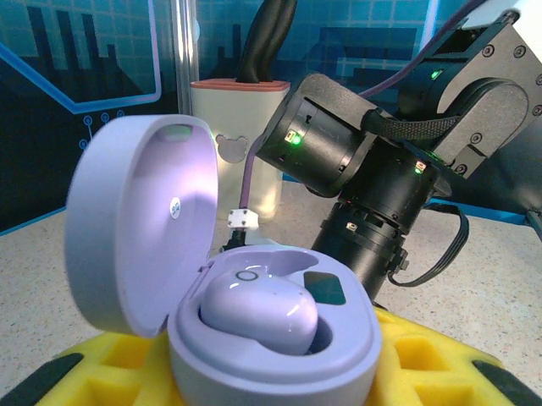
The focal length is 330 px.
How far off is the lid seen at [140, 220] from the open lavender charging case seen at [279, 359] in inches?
1.5 inches
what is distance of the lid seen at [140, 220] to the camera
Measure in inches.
2.6 inches
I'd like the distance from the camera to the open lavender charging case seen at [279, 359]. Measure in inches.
1.9 inches
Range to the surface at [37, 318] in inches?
12.6 inches
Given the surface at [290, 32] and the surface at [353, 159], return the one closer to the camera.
the surface at [353, 159]
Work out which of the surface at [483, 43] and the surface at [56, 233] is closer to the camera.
the surface at [483, 43]
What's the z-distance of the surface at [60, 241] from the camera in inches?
17.6 inches
